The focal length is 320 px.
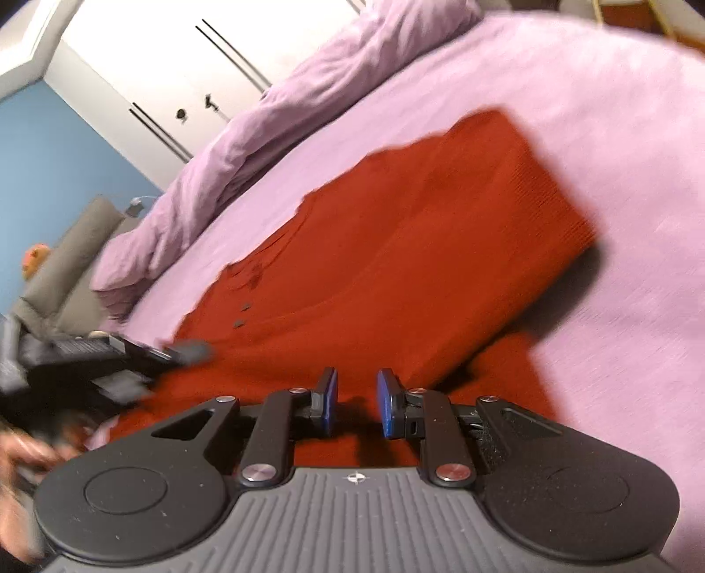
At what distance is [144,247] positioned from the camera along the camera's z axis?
946mm

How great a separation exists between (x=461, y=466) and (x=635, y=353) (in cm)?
9.1

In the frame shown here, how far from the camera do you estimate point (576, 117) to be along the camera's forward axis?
18.2cm

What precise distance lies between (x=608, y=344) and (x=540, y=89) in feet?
0.855

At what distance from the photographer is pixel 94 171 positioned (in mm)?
1667

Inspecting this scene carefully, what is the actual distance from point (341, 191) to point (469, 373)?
0.267 metres

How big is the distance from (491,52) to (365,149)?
0.252 meters

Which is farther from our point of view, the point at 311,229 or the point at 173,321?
the point at 173,321

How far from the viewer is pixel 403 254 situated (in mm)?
183

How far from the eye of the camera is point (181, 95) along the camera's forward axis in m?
1.683

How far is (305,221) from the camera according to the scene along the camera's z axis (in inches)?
14.39

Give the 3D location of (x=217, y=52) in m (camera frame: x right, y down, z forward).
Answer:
(-0.876, -1.546, 1.495)

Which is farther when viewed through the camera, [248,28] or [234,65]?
[234,65]

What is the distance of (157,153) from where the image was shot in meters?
1.992

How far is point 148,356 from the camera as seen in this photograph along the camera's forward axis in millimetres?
212

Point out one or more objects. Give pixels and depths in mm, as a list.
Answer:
- lilac bed sheet [595, 132]: 162 mm
- red garment [397, 265]: 180 mm

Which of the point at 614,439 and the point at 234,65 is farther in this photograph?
the point at 234,65

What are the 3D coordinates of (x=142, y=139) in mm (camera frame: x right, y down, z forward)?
(-1621, -1204, 1888)
